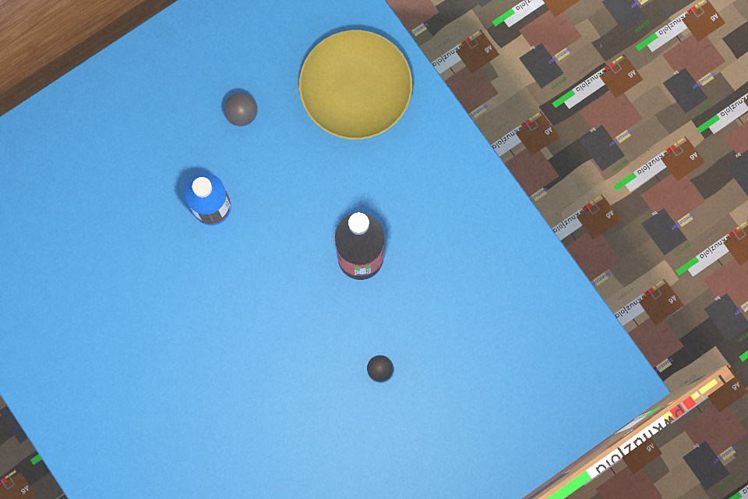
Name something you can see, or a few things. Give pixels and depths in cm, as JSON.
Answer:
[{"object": "bowl", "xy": [355, 84], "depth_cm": 269.2}]

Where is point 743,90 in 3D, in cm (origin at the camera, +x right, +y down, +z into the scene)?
(79.8, -34.2, 345.5)

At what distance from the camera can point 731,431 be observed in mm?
3328

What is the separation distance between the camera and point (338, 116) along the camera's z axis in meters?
2.680

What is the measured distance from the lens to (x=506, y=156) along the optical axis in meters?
3.430

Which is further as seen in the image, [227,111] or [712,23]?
[712,23]

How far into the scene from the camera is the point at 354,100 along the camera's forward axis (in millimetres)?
2687

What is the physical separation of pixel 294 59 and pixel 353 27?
11.5 centimetres

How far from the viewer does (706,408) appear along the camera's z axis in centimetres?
333.6

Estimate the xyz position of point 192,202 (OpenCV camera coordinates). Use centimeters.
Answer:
(-28.7, -7.5, 253.8)

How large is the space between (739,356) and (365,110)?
3.697 ft

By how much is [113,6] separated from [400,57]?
1.700 feet

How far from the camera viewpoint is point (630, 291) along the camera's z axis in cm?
337.9

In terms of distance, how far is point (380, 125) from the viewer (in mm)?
2661

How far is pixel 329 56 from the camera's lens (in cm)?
268.7

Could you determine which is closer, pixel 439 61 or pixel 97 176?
pixel 97 176

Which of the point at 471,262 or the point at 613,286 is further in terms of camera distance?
the point at 613,286

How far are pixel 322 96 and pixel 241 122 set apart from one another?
145 mm
